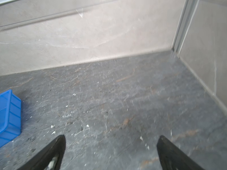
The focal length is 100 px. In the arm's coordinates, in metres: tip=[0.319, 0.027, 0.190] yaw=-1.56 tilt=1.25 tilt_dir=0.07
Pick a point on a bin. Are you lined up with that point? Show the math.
Bin: pixel (15, 112)
Going straight down, the gripper lands at: (123, 165)
Error right in the picture ≈ -0.380 m
Error up in the picture ≈ 0.150 m
Picture right, in the arm's axes = (cos(yaw), sin(yaw)) = (cos(-1.56), sin(-1.56)) = (0.011, -1.000)
Picture up, in the arm's axes = (-sin(yaw), cos(yaw)) = (1.000, 0.011)
Move = error right · picture right + error up · picture up = -0.380 · (0.011, -1.000) + 0.150 · (1.000, 0.011) = (0.146, 0.382) m
New position = tip + move = (0.319, 0.027) + (0.146, 0.382) = (0.465, 0.409) m
Length of the move = √(0.146² + 0.382²) = 0.409 m
Lined up (within 0.02 m)? 0.409 ≥ 0.02, so no
